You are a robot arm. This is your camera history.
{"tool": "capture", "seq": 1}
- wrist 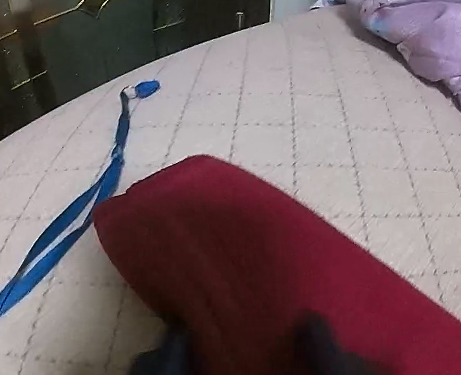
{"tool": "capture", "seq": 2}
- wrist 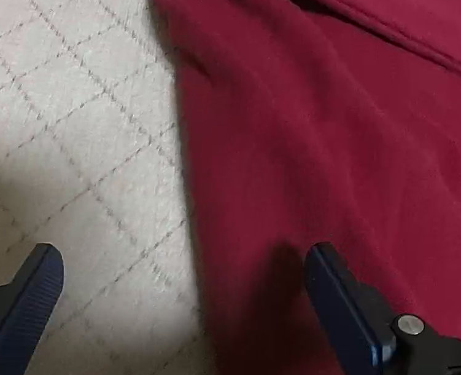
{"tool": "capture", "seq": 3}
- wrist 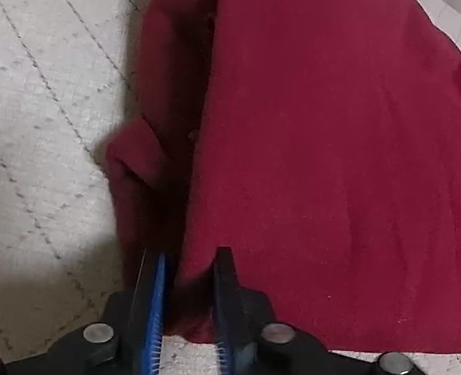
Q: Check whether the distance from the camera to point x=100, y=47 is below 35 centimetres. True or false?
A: True.
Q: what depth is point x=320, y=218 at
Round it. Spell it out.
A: Fifteen centimetres.
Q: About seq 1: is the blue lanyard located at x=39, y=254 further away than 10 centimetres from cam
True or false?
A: True.
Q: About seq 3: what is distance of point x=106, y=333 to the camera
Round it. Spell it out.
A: Eight centimetres.
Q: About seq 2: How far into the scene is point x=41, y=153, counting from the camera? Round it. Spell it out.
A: Fourteen centimetres.
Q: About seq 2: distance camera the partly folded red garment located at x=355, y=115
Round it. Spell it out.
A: Eighteen centimetres.
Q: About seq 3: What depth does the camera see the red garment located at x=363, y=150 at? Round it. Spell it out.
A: Eighteen centimetres.
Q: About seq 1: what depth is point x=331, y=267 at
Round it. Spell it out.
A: Twelve centimetres.
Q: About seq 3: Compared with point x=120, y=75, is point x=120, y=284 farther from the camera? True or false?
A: False.
